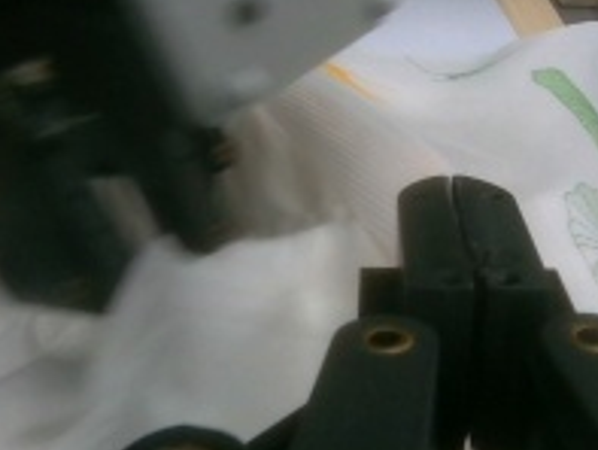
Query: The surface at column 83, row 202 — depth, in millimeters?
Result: 152 mm
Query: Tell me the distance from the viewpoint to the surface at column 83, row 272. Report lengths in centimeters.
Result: 15.8 cm
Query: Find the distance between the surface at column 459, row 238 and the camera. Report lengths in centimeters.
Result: 9.5 cm
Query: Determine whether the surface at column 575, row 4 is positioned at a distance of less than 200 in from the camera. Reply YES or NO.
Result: YES
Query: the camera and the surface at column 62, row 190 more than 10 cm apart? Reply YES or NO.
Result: YES
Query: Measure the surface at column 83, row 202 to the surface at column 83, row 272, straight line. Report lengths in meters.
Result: 0.017 m
